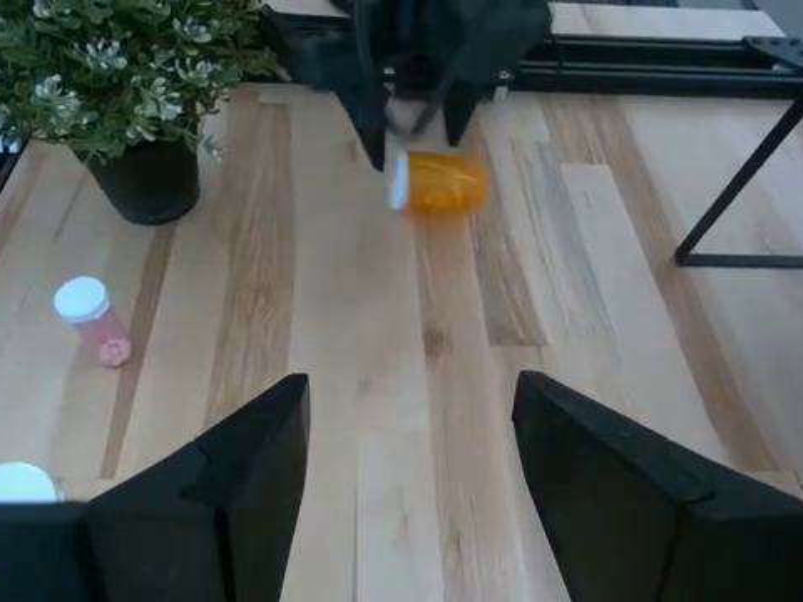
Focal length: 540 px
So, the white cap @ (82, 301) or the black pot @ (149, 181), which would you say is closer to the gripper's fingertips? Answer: the white cap
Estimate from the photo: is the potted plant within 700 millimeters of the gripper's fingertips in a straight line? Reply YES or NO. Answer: YES
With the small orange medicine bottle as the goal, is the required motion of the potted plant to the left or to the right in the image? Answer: right
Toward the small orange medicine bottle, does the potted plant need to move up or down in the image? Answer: down
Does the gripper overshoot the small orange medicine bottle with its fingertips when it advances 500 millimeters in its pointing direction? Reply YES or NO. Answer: YES
